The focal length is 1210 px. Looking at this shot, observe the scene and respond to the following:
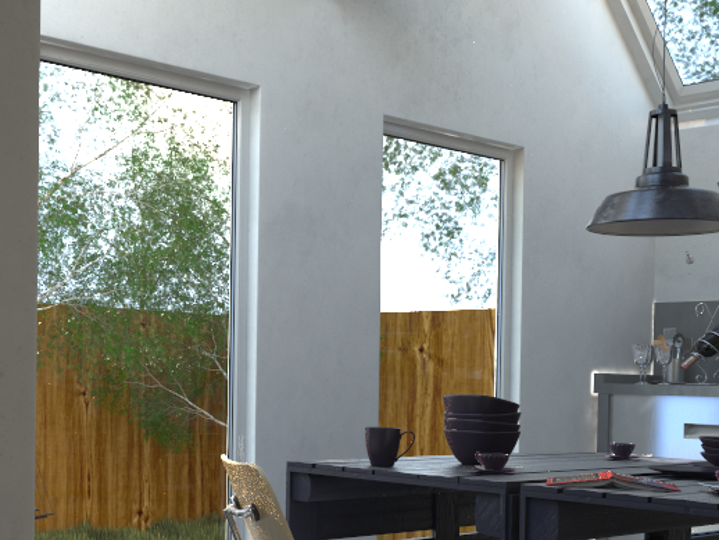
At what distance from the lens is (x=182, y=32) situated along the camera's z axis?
4.35 m

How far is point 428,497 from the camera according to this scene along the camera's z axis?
4.06 m

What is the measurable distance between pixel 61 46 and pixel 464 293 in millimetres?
2302

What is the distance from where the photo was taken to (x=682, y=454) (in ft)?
19.4

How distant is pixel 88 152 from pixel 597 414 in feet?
10.4

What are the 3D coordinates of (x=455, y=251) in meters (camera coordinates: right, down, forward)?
(0.42, -0.07, 5.58)

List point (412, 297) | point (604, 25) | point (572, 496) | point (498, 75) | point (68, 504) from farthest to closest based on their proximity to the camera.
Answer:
point (604, 25) > point (498, 75) > point (412, 297) > point (68, 504) > point (572, 496)

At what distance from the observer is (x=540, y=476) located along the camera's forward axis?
3.34 meters

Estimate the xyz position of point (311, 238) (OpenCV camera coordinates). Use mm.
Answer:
(-185, -123, 4788)

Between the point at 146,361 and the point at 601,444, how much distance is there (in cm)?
275

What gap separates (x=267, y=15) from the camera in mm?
4670

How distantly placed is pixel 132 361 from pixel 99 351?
151 millimetres

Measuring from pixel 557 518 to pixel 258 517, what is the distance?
29.3 inches

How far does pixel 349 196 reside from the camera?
195 inches

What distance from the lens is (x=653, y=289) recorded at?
6679 mm

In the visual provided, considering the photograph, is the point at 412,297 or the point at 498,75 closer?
the point at 412,297

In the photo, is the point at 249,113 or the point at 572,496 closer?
the point at 572,496

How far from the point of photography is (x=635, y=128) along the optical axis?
660 cm

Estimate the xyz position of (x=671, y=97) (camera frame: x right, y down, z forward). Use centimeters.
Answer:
(159, -87, 674)

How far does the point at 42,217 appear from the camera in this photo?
13.0 feet

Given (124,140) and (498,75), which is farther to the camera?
(498,75)

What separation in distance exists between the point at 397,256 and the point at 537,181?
993mm

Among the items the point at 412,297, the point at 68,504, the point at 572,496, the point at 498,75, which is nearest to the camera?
the point at 572,496
